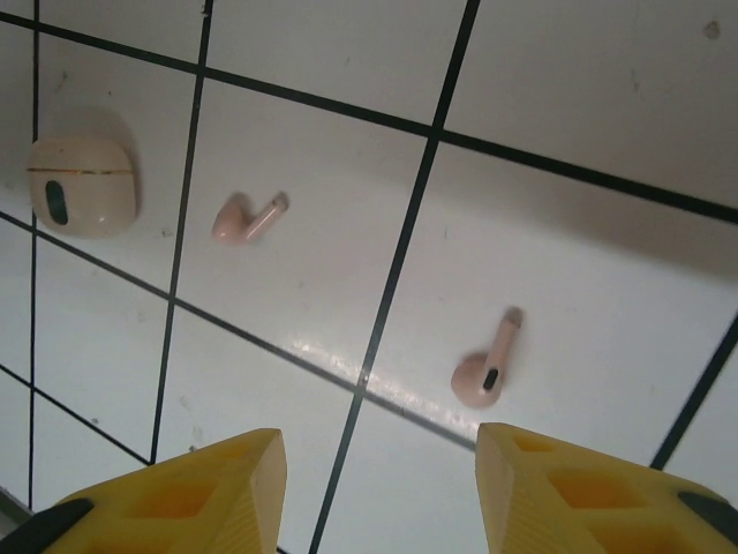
Are the gripper fingertips closer than 10 centimeters to the earbud at column 477, row 375? yes
What's the horizontal offset of the charging case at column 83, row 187 from the tool tip in this view? In cm, please. Reply in plain English. Compared with the fingertips, the charging case sits off to the side by 12.0 centimeters left.
Along the gripper frame's vertical axis, how far is the charging case from where the gripper points? In cm, please. Reply in plain English. Seen from the wrist camera, the charging case sits off the gripper axis vertically, at 2.4 centimeters up.
After a 9 centimeters push forward along its pointing axis, is the end effector still shy of the charging case? yes
